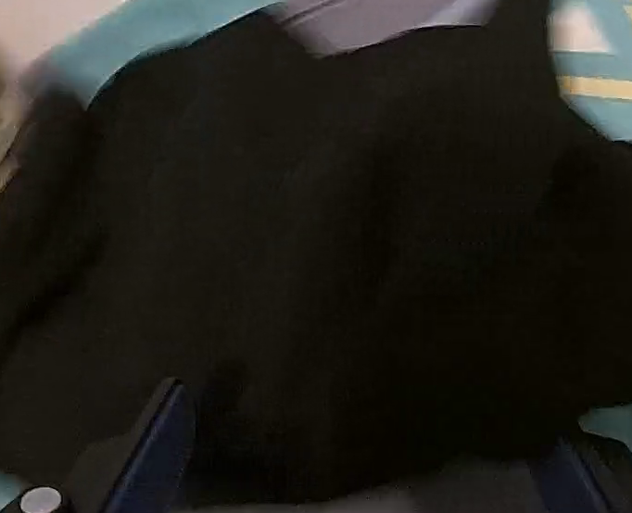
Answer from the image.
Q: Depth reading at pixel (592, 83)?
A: 8.8 in.
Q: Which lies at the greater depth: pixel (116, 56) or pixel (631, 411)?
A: Pixel (116, 56).
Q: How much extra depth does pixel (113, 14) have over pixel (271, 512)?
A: 12.1 in.
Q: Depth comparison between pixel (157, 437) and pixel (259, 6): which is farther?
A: Pixel (259, 6).
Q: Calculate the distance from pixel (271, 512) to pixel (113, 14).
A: 19.0 in.
